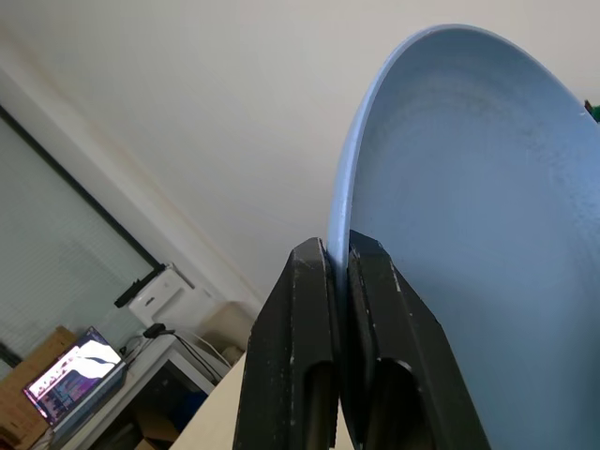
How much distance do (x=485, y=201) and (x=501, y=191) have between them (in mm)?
15

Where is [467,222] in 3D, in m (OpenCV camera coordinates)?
(0.071, -0.001, 0.152)

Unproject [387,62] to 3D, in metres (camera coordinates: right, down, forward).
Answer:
(0.027, -0.048, 0.108)

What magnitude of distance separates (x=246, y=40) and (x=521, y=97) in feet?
2.435

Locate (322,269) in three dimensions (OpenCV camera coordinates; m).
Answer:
(0.005, 0.009, 0.074)

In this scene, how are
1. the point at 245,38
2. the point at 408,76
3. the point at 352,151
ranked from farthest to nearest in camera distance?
the point at 245,38 > the point at 408,76 > the point at 352,151

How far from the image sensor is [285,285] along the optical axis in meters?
0.073

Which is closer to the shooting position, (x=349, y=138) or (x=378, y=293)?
(x=378, y=293)

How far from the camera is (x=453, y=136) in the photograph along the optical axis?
15.3cm

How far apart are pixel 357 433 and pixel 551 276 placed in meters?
0.152

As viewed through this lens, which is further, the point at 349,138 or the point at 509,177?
the point at 509,177

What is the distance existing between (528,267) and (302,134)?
74.6cm

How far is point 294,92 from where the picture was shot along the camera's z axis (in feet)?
2.666

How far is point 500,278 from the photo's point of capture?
6.14 inches

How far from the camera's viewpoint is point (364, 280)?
0.072 metres

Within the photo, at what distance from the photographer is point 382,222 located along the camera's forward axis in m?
0.122

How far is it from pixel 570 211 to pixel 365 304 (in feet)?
0.588

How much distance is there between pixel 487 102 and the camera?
0.537ft

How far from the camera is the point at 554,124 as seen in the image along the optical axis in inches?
7.09

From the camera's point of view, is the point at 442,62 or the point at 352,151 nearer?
the point at 352,151

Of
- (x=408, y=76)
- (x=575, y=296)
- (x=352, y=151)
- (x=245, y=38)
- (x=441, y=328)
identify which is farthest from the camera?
(x=245, y=38)

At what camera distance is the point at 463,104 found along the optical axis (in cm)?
15.5

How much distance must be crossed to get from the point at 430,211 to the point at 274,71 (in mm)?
751
